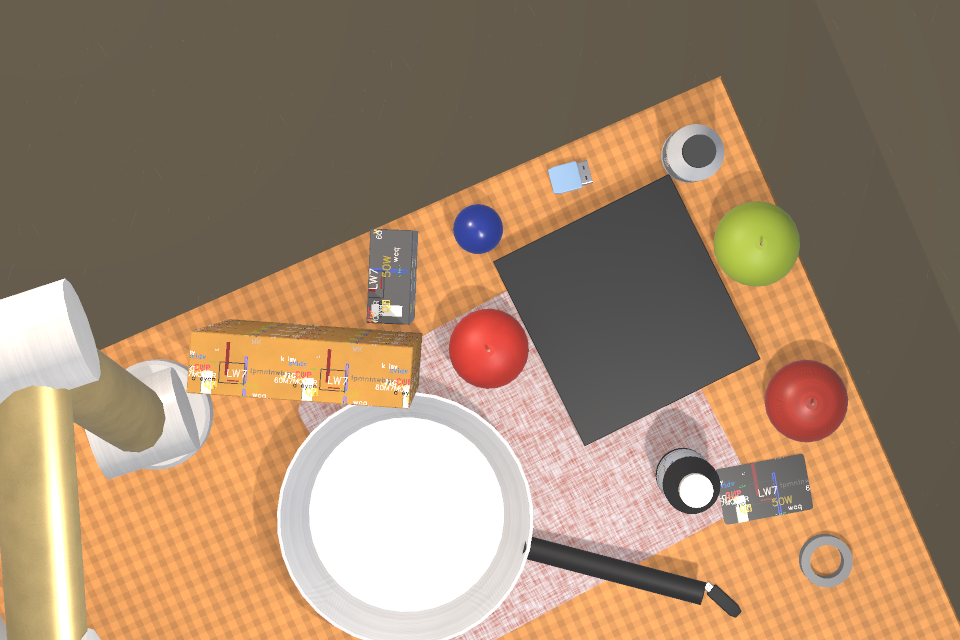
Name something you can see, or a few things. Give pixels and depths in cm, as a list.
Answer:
- plug (723, 600): 230.3 cm
- bottle (687, 481): 215.6 cm

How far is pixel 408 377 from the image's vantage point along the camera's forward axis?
1.995m

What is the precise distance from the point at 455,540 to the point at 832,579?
359 millimetres

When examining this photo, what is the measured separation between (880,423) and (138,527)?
1263 mm

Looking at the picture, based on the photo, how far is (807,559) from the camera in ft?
7.516

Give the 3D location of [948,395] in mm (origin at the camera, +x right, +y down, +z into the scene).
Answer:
(626, 101, 3231)

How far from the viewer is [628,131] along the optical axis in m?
2.297

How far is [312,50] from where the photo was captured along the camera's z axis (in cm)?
321.7

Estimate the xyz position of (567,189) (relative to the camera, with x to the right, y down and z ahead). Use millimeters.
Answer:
(83, -123, 2290)

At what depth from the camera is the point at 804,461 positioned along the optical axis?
2304mm

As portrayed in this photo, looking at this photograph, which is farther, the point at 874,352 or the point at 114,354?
the point at 874,352

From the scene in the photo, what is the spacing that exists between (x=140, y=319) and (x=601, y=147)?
3.621 feet

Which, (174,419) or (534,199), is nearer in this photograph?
(174,419)

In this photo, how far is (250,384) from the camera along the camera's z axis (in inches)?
78.57

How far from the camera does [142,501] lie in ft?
7.575

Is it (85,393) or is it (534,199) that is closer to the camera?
(85,393)

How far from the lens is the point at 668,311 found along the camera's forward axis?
2275 mm

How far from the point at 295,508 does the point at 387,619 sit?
0.450 feet
